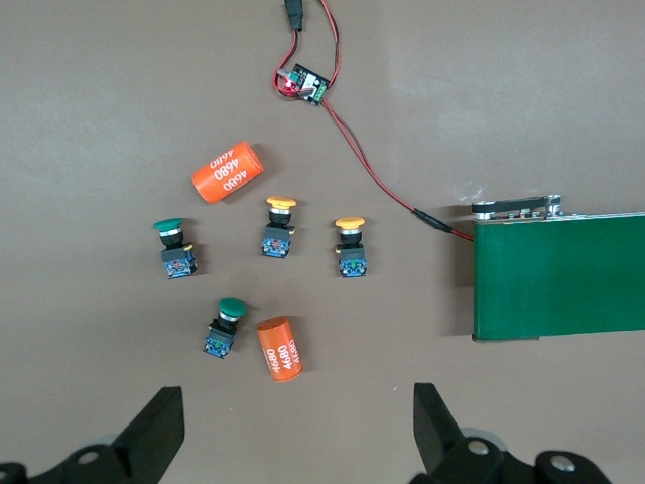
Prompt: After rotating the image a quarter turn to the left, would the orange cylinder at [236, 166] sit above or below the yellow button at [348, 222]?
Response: below

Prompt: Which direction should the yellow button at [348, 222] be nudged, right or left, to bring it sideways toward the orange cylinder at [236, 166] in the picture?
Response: left

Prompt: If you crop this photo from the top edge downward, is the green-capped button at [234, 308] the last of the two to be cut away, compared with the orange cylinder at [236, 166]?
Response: yes

